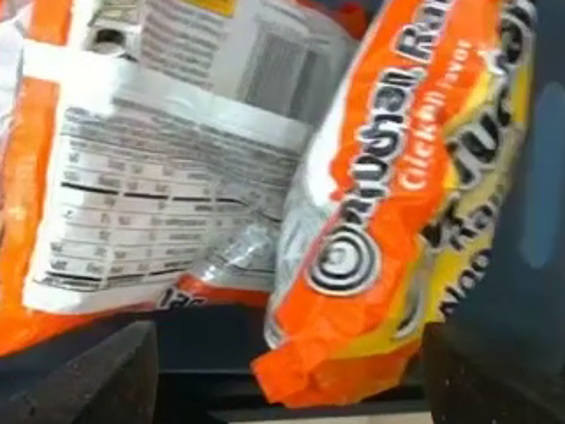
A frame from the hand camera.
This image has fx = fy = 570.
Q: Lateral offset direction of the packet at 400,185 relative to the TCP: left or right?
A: right
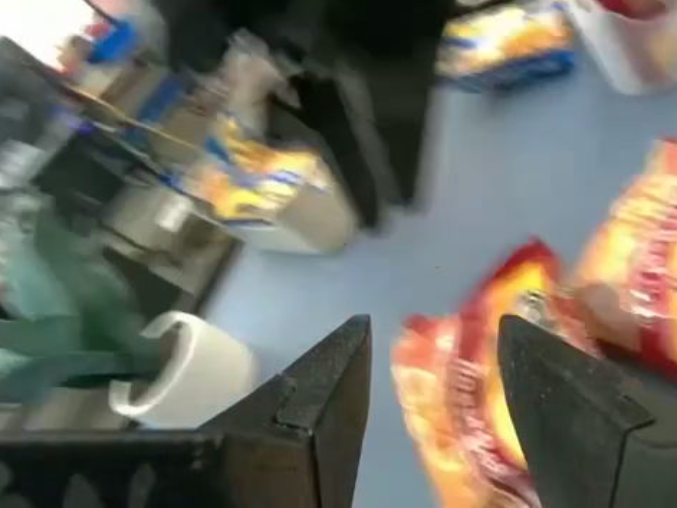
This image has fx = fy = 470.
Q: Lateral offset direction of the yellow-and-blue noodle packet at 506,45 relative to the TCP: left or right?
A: right
